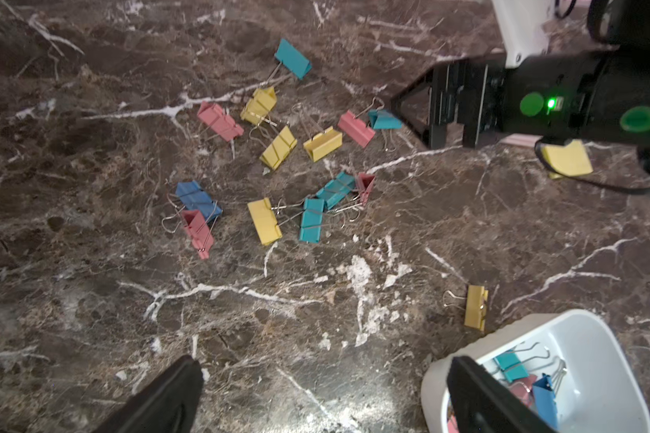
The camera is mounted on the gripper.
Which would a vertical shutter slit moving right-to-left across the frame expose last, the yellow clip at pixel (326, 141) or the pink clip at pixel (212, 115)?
the pink clip

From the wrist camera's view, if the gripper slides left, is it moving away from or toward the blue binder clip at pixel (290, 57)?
toward

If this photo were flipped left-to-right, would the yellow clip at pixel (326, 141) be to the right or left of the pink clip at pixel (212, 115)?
left

